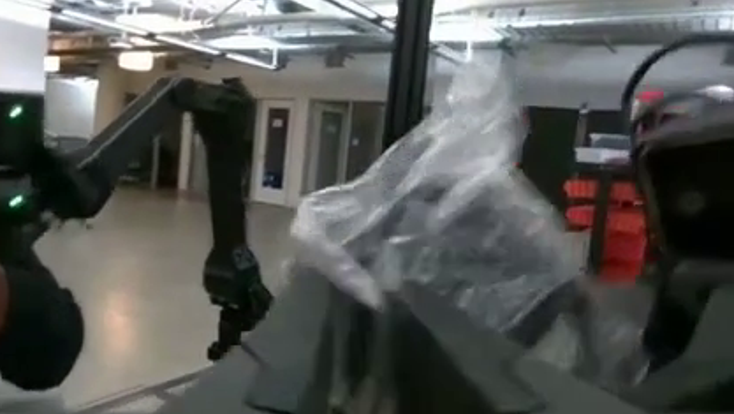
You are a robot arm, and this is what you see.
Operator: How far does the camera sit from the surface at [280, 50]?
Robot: 535.4cm
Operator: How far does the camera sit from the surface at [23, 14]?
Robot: 461.8cm
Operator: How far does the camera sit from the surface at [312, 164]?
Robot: 539.1cm
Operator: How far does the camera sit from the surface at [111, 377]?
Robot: 264.9cm
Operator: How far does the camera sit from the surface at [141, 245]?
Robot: 488.5cm
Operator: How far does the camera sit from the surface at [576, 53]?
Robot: 504.3cm
